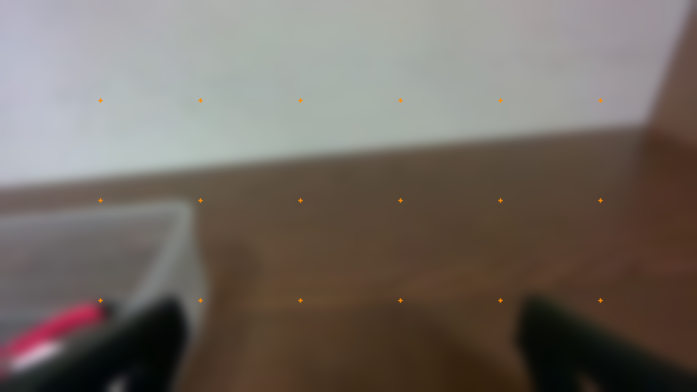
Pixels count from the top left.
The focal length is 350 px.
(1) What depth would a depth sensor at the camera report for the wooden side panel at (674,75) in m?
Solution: Approximately 0.569 m
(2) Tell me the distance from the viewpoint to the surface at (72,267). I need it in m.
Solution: Approximately 0.340 m
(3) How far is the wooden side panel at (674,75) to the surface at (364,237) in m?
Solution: Approximately 0.589 m
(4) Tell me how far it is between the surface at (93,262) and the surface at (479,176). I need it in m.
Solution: Approximately 0.479 m
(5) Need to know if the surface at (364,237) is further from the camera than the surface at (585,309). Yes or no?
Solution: Yes
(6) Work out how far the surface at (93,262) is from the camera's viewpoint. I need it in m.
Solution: Approximately 0.335 m
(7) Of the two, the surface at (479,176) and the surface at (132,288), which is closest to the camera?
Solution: The surface at (132,288)
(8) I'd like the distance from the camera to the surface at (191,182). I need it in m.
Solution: Approximately 0.579 m
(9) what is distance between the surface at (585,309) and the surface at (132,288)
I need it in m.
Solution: Approximately 0.431 m
